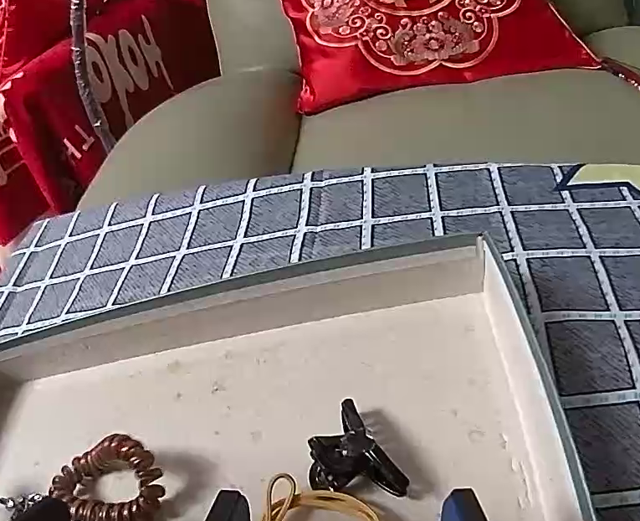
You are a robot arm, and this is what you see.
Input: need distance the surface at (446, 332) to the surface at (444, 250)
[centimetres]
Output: 3.5 cm
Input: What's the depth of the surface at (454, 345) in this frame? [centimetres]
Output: It's roughly 21.2 cm from the lens.
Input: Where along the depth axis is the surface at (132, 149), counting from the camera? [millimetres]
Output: Maybe 588 mm.
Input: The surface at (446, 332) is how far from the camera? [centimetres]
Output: I'd say 21.8 cm.
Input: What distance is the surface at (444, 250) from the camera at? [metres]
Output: 0.216 m.
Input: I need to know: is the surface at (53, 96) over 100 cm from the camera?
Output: nope
